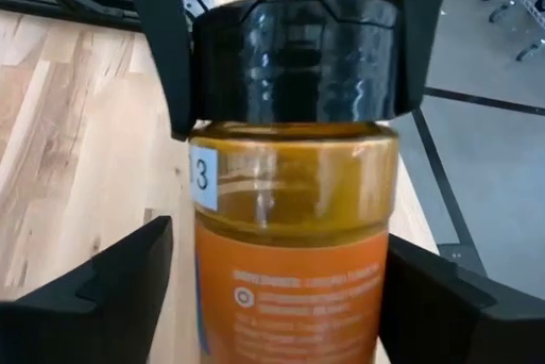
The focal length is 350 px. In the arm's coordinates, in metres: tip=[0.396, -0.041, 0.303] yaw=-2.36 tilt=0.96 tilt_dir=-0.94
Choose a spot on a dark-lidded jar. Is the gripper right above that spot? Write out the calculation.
Dark-lidded jar: at (291, 195)
Going straight down, the gripper lands at: (263, 233)
Offset right in the image ~ -0.009 m (as if seen from straight overhead; perspective puts the point's pixel right of the landing spot)
Offset up in the image ~ -0.013 m (as if seen from straight overhead; perspective puts the point's pixel above the landing spot)
Image right, in the arm's axes = (cos(yaw), sin(yaw)) = (cos(-2.36), sin(-2.36)) = (-0.710, -0.704)
Image up, in the arm's axes = (-sin(yaw), cos(yaw)) = (0.704, -0.710)
Move = offset right * image right + offset up * image up = -0.009 * (-0.710, -0.704) + (-0.013) * (0.704, -0.710) = (-0.003, 0.016) m
New position = tip + move = (0.396, -0.041) + (-0.003, 0.016) = (0.393, -0.025) m
Length of the move = sqrt((-0.003)**2 + 0.016**2) = 0.016 m
Lined up (within 0.02 m)? 0.016 < 0.02, so yes
